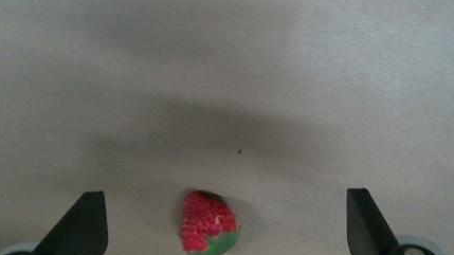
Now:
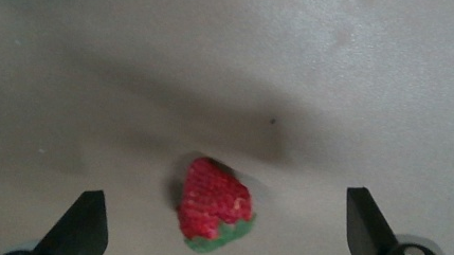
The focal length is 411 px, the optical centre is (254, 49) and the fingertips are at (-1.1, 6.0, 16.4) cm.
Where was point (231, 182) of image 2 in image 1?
[213, 205]
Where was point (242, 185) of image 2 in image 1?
[225, 206]
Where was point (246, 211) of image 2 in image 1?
[226, 224]
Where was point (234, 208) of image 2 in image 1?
[215, 224]
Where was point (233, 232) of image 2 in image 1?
[218, 243]
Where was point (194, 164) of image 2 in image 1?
[186, 197]
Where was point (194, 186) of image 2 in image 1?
[186, 213]
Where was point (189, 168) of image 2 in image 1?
[183, 201]
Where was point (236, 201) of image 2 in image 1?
[216, 218]
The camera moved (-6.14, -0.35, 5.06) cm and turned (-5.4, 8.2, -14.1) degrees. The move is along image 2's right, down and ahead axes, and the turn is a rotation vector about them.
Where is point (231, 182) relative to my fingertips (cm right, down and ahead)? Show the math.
In image 1: (213, 205)
Lens distortion: small
Corrected for the turn = (213, 205) rotated by (5.4, -8.2, 14.1) degrees = (122, 145)
Disparity in x = 122 − 231 = -109 px
Pixels from centre = 122 − 254 = -132 px
Depth = (focal length × move right − pixels from centre × move ahead) / disparity = (411 × (-6.14) − (-132) × 5.06) / (-109) = (-2523.54 − (-667.92)) / (-109) = -1855.62 / (-109) = 17.0 cm
Right of the camera = (x − centre x) × depth / focal length = (231 − 254) × 17.0 / 411 = -1.0 cm
Down from the camera = (y − centre y) × depth / focal length = (182 − 49) × 17.0 / 411 = 5.5 cm
From the fingertips = (right, down, depth) − fingertips = (-1.0, 5.5, 17.0) − (-1.1, 6.0, 16.4) = (0.1, -0.5, 0.6) cm
Between the fingers? maybe
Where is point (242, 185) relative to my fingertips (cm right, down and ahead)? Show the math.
In image 1: (225, 206)
Lens distortion: small
Corrected for the turn = (225, 206) rotated by (5.4, -8.2, 14.1) degrees = (134, 148)
Disparity in x = 134 − 242 = -108 px
Pixels from centre = 134 − 254 = -120 px
Depth = (focal length × move right − pixels from centre × move ahead) / disparity = (411 × (-6.14) − (-120) × 5.06) / (-108) = (-2523.54 − (-607.2)) / (-108) = -1916.34 / (-108) = 17.7 cm
Right of the camera = (x − centre x) × depth / focal length = (242 − 254) × 17.7 / 411 = -0.5 cm
Down from the camera = (y − centre y) × depth / focal length = (185 − 49) × 17.7 / 411 = 5.9 cm
From the fingertips = (right, down, depth) − fingertips = (-0.5, 5.9, 17.7) − (-1.1, 6.0, 16.4) = (0.6, -0.1, 1.3) cm
Between the fingers? maybe
